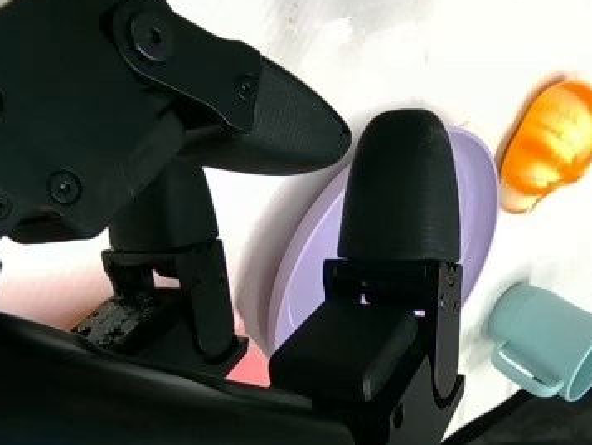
Estimate the true distance between the spot at column 58, row 301 and the spot at column 471, row 50. -> I'd say 275 mm.
How much depth separates the spot at column 77, row 271 from the spot at column 251, row 246? -> Depth difference is 62 mm.
Guess how far the spot at column 422, row 72 is from the lens. -> About 379 mm from the camera.
Guess how far the spot at column 471, row 50 is from the lens. -> 402 mm or so.
How far apart are the spot at column 239, row 308 and the spot at column 475, row 143 in real space, point to point? -> ~174 mm
